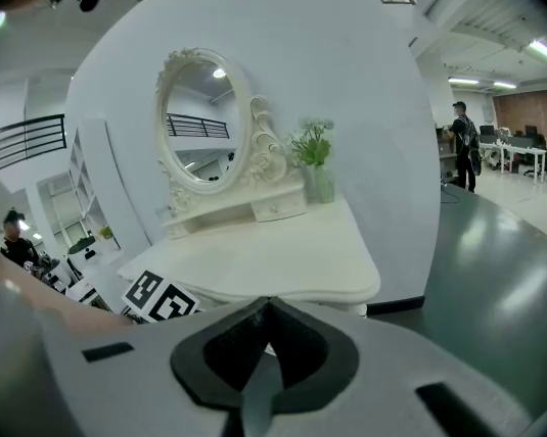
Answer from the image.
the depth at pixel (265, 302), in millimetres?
It's about 95 mm away.
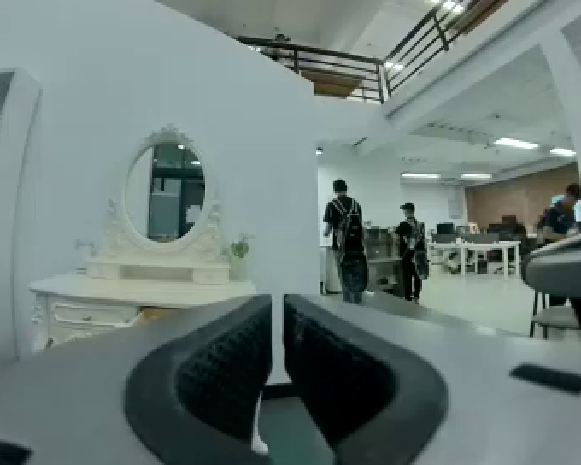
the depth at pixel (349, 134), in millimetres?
It's about 3483 mm away.
